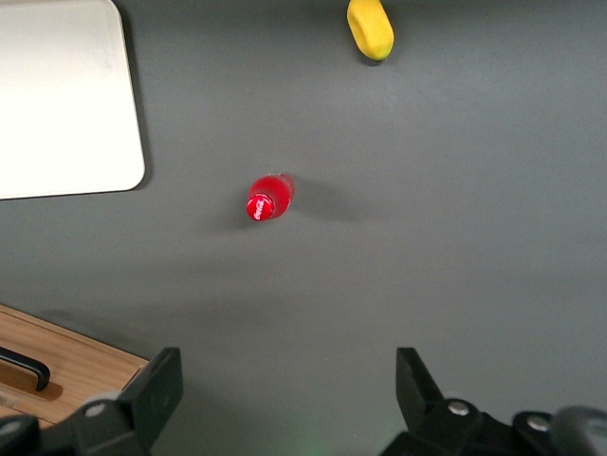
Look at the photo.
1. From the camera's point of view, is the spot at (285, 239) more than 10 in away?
Yes
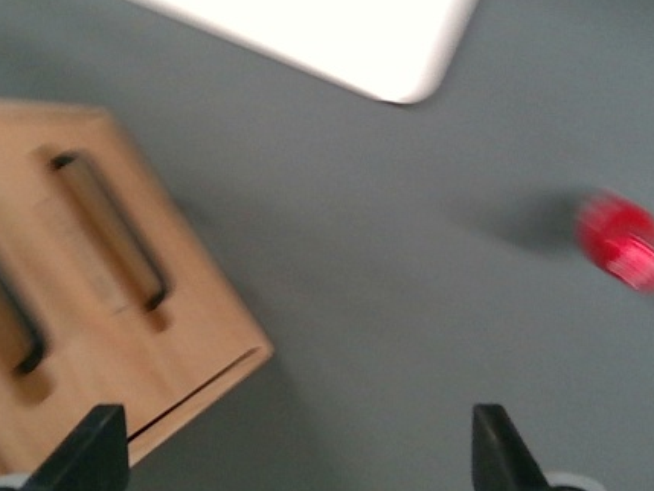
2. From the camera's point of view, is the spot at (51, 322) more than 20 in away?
No
